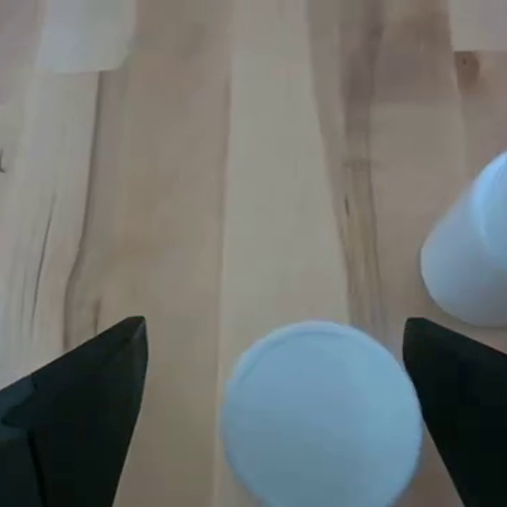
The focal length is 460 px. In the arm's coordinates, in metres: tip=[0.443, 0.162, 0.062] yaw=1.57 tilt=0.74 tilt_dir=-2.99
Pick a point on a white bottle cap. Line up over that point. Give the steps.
White bottle cap: pixel (321, 421)
Spot straight below the gripper: (278, 336)
Gap right in the picture: about 0.008 m
Gap up in the picture: about -0.020 m
Picture right, in the arm's axes = (cos(yaw), sin(yaw)) = (cos(1.57), sin(1.57)) = (0.001, 1.000)
Picture up, in the arm's axes = (-sin(yaw), cos(yaw)) = (-1.000, 0.001)
Move = gap right * picture right + gap up * picture up = 0.008 * (0.001, 1.000) + (-0.020) * (-1.000, 0.001) = (0.020, 0.008) m
Target = tip + move = (0.443, 0.162) + (0.020, 0.008) = (0.463, 0.170) m
Length of the move = sqrt(0.020^2 + 0.008^2) = 0.022 m
Lined up before the move (within 0.02 m)? 0.022 >= 0.02, so no
